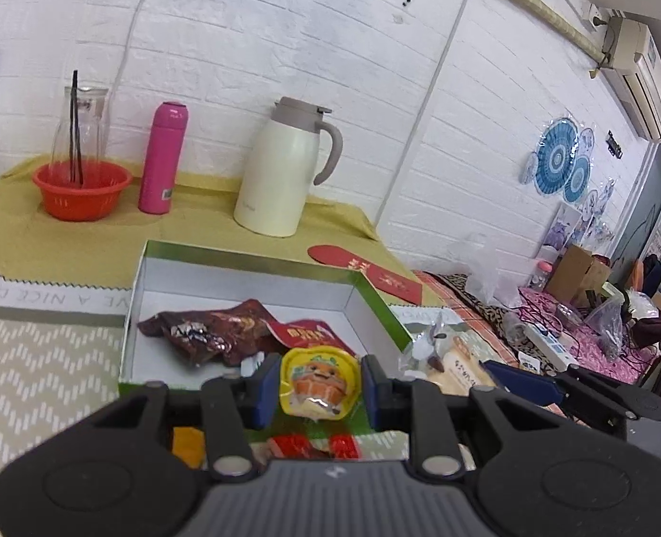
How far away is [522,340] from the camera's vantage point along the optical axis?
841 millimetres

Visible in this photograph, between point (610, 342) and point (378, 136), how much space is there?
1.097m

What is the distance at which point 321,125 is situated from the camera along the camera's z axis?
1.968ft

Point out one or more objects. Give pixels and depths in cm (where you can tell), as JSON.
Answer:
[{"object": "red bowl", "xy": [81, 190]}, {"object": "small yellow jelly cup", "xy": [320, 383], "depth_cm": 14.5}, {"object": "green box", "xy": [378, 298], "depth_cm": 42.9}, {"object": "red packet", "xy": [306, 336], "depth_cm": 35.4}, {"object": "dark brown snack bag", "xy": [205, 332], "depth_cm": 32.9}, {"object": "pink bottle", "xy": [162, 158], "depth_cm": 53.8}]

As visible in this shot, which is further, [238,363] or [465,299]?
[465,299]

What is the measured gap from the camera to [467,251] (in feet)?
3.610

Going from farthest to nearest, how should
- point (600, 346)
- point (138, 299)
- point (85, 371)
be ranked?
point (600, 346) → point (138, 299) → point (85, 371)

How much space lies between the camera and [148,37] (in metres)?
0.479

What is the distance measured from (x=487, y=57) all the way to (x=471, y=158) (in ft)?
0.985

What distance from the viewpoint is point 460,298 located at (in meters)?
0.913

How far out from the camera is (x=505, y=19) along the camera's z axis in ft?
2.333

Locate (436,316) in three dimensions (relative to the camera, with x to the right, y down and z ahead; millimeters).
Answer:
(180, 82, 584)

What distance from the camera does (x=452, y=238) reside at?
1050mm

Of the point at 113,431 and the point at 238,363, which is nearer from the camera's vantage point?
the point at 113,431

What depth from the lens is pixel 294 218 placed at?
68.0 centimetres

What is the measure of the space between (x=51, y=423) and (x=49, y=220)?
0.381 m

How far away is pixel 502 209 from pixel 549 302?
481mm

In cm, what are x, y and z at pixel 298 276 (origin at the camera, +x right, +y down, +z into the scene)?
(-3.9, 1.0, 44.2)
